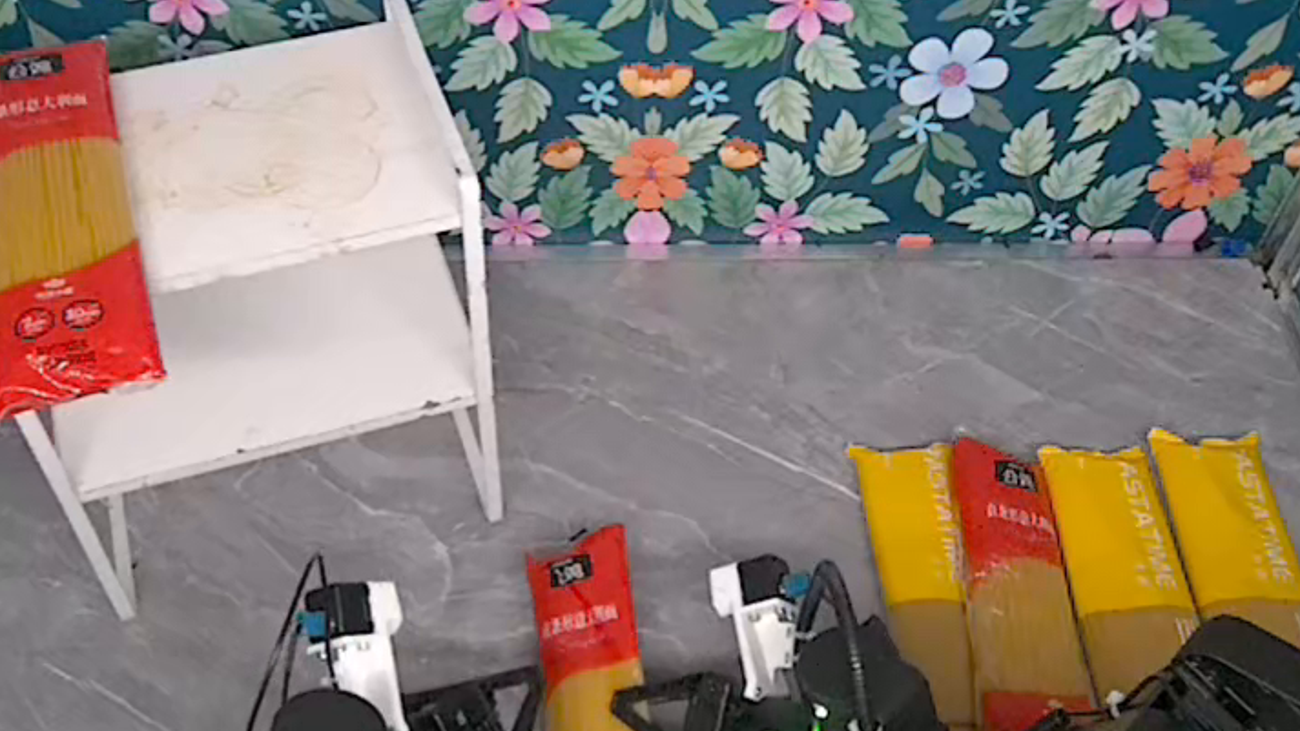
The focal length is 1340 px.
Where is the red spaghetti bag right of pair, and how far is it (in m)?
(66, 290), 0.721 m
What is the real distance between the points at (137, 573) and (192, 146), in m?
0.366
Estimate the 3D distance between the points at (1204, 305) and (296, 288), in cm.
80.0
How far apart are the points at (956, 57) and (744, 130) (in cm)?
18.5
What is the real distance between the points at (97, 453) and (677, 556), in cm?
43.0
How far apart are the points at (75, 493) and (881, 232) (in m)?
0.752
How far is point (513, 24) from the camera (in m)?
1.085
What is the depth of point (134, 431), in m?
0.910
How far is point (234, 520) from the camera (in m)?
1.058
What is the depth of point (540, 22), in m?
1.085
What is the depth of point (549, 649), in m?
0.935
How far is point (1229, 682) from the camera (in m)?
0.575
